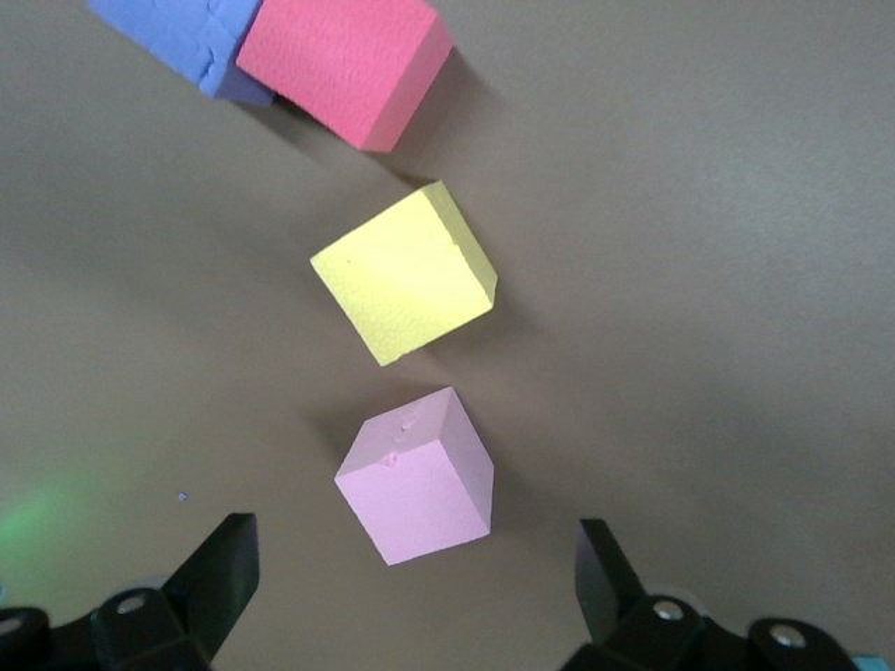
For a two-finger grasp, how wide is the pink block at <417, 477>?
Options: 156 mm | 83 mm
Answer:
83 mm
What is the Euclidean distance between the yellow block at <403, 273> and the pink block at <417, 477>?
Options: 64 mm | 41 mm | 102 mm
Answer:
102 mm
